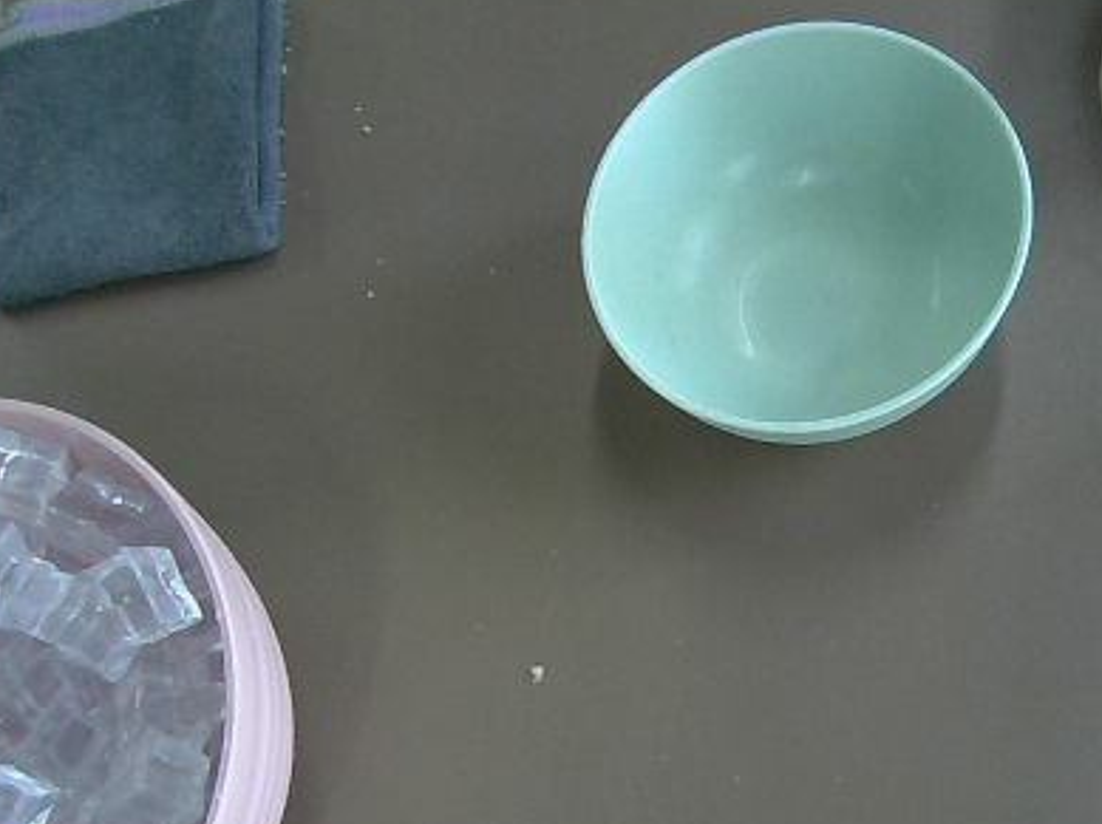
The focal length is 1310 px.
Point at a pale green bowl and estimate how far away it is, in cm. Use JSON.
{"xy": [811, 213], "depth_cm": 43.7}
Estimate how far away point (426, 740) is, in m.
0.43
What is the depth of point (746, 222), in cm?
43.8
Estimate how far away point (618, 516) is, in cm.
43.9
